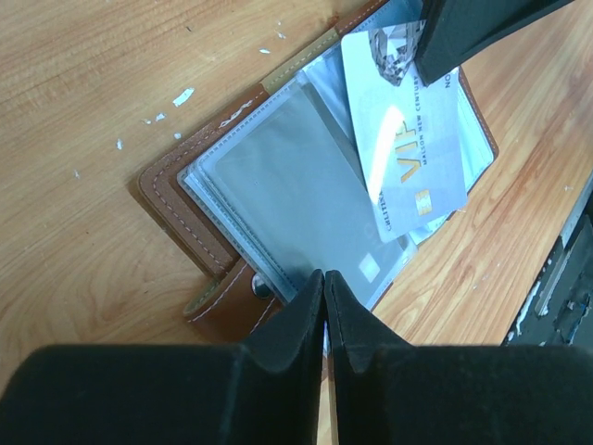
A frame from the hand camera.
What distance is the spot at pixel column 206, row 277 from the camera at, in mm? A rough figure will do. Answer in a sentence.
The spot at pixel column 206, row 277 has a depth from the camera of 138 mm.
Compare the spot at pixel column 570, row 29 with the spot at pixel column 83, row 209: which one is closer to the camera? Answer in a sentence.
Looking at the spot at pixel column 570, row 29 and the spot at pixel column 83, row 209, the camera sits closer to the spot at pixel column 83, row 209.
does the camera sit more than 93 mm from the spot at pixel column 253, row 161
Answer yes or no.
Yes
The spot at pixel column 43, row 109 nearer to the lens than the spot at pixel column 365, row 336? Answer yes or no.
No
How distant is the spot at pixel column 365, row 336 from the spot at pixel column 570, row 29, in mm? A rough figure will do. Answer in a sentence.
The distance of the spot at pixel column 570, row 29 from the spot at pixel column 365, row 336 is about 350 mm.
Find the distance between the spot at pixel column 233, row 272 and the camera. I need it in mm. A rough figure will do. Answer in a sentence.
The camera sees the spot at pixel column 233, row 272 at a depth of 133 mm.
What's the 3D distance the spot at pixel column 233, row 272 to the spot at pixel column 83, row 209, in mm? A rough figure will do. Answer in a sentence.
Going straight from the spot at pixel column 233, row 272 to the spot at pixel column 83, row 209 covers 47 mm.
